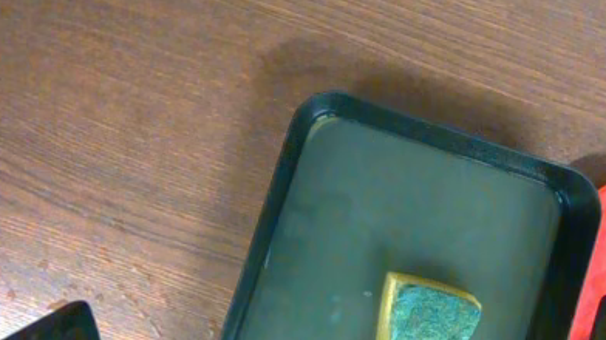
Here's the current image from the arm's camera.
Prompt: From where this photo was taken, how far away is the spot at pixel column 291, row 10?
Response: 13.4 inches

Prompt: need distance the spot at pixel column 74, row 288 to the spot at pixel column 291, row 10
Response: 9.0 inches

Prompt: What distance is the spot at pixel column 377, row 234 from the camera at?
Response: 12.6 inches

